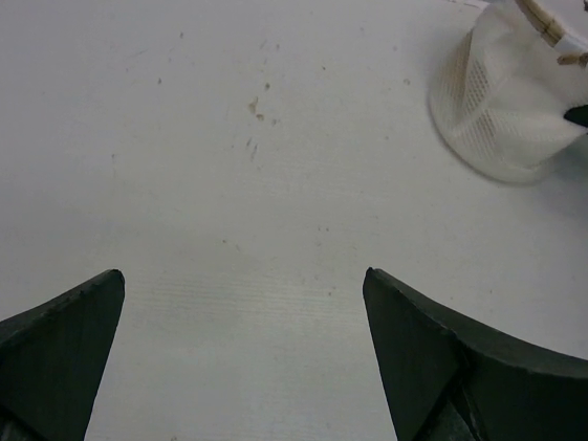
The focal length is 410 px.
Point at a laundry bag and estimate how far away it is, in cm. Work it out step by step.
Location: (517, 90)
Edges: (469, 31), (572, 108)
Size in the image = √((572 - 469)² + (108 - 31)²) = 129 px
Real size ≈ 12.6 cm
Depth = focal length · real size / size in the image = 410 · 12.6 / 129 = 40.0 cm
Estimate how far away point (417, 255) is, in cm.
38.5
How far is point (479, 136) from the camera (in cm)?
42.4
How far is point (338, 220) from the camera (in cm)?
38.2
